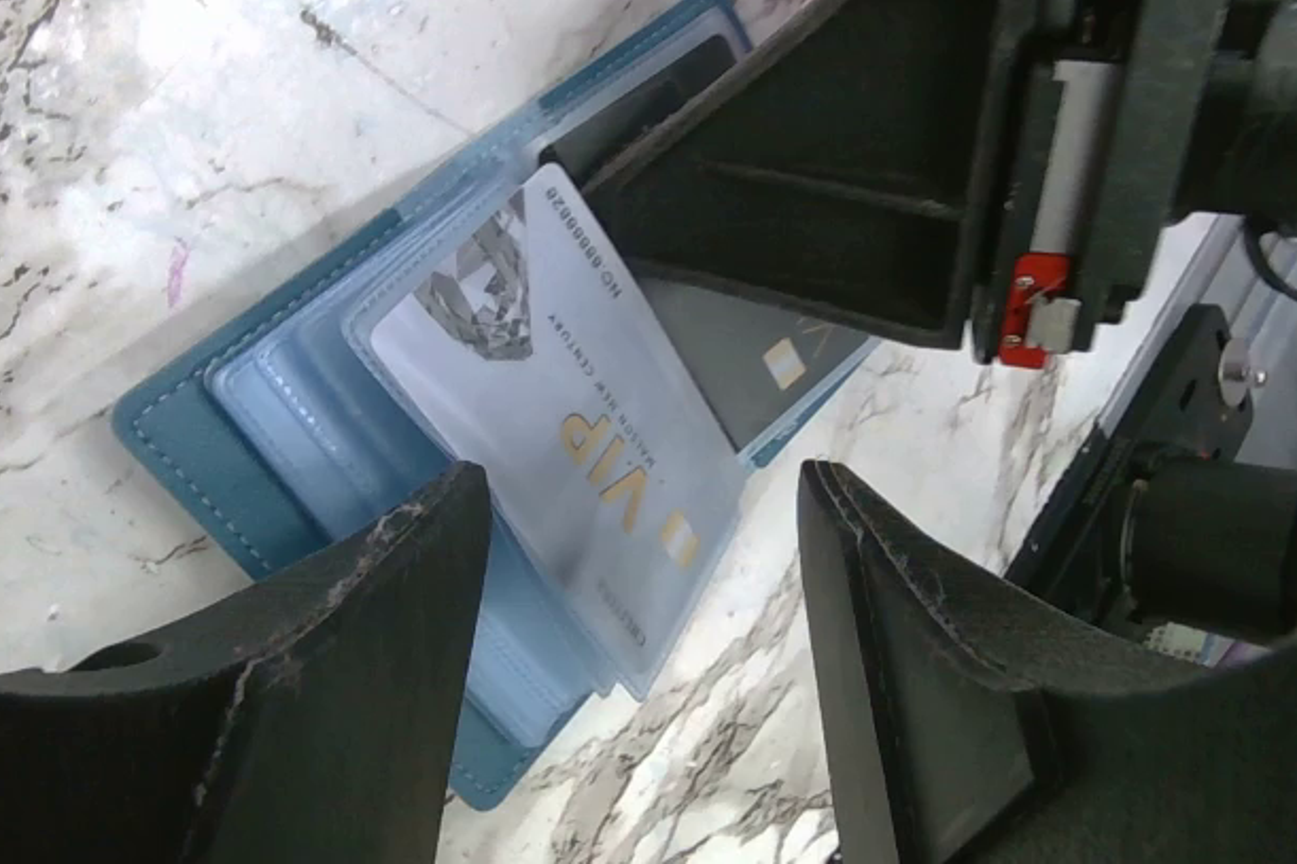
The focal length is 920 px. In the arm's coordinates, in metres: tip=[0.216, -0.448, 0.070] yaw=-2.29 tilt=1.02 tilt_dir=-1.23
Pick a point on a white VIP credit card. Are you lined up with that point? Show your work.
White VIP credit card: pixel (559, 395)
Spot straight below the gripper: (567, 464)
Gap right in the image ≈ -0.002 m
Gap up in the image ≈ 0.013 m
Image right, in the arm's axes = (cos(yaw), sin(yaw)) = (cos(-2.29), sin(-2.29)) = (-0.659, -0.752)
Image up, in the arm's axes = (-sin(yaw), cos(yaw)) = (0.752, -0.659)
Move = gap right · image right + gap up · image up = -0.002 · (-0.659, -0.752) + 0.013 · (0.752, -0.659) = (0.011, -0.007) m
Goal = tip + move = (0.216, -0.448) + (0.011, -0.007) = (0.227, -0.455) m
Distance to move = √(0.011² + (-0.007)²) = 0.013 m
Lined up (within 0.02 m)? 0.013 < 0.02, so yes
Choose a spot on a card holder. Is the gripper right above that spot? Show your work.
Card holder: pixel (240, 432)
Spot straight below the gripper: (567, 464)
Gap right in the image ≈ -0.051 m
Gap up in the image ≈ 0.008 m
Image right, in the arm's axes = (cos(yaw), sin(yaw)) = (cos(-2.29), sin(-2.29)) = (-0.659, -0.752)
Image up, in the arm's axes = (-sin(yaw), cos(yaw)) = (0.752, -0.659)
Move = gap right · image right + gap up · image up = -0.051 · (-0.659, -0.752) + 0.008 · (0.752, -0.659) = (0.040, 0.033) m
Goal = tip + move = (0.216, -0.448) + (0.040, 0.033) = (0.256, -0.415) m
Distance to move = √(0.040² + 0.033²) = 0.052 m
Lined up (within 0.02 m)? 0.052 ≥ 0.02, so no
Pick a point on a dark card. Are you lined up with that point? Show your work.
Dark card: pixel (750, 366)
Spot straight below the gripper: (567, 464)
Gap right in the image ≈ 0.057 m
Gap up in the image ≈ 0.017 m
Image right, in the arm's axes = (cos(yaw), sin(yaw)) = (cos(-2.29), sin(-2.29)) = (-0.659, -0.752)
Image up, in the arm's axes = (-sin(yaw), cos(yaw)) = (0.752, -0.659)
Move = gap right · image right + gap up · image up = 0.057 · (-0.659, -0.752) + 0.017 · (0.752, -0.659) = (-0.025, -0.054) m
Goal = tip + move = (0.216, -0.448) + (-0.025, -0.054) = (0.191, -0.502) m
Distance to move = √((-0.025)² + (-0.054)²) = 0.060 m
Lined up (within 0.02 m)? 0.060 ≥ 0.02, so no
